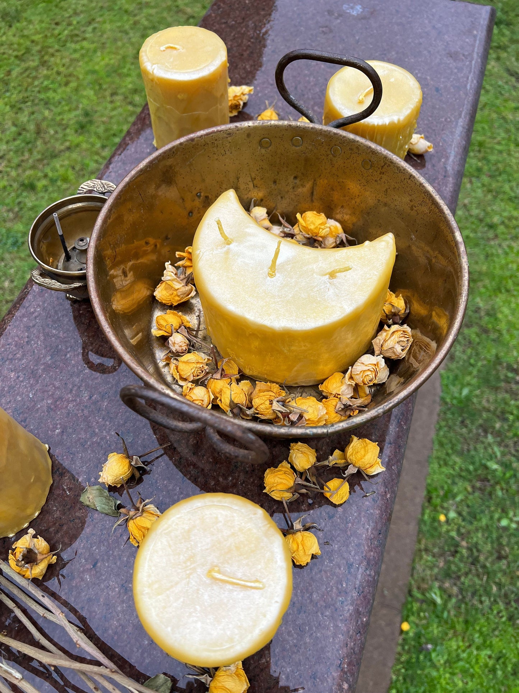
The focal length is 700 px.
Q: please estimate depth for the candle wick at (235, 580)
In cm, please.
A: 29.0 cm.
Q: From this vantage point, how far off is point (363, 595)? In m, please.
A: Depth: 0.357 m.
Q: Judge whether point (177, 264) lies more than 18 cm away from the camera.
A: Yes
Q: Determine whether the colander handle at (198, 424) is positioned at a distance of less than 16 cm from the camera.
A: No
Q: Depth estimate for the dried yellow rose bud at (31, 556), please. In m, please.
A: About 0.352 m from the camera.
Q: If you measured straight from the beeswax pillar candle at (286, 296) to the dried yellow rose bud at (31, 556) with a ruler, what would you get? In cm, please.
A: Straight line: 18.3 cm.
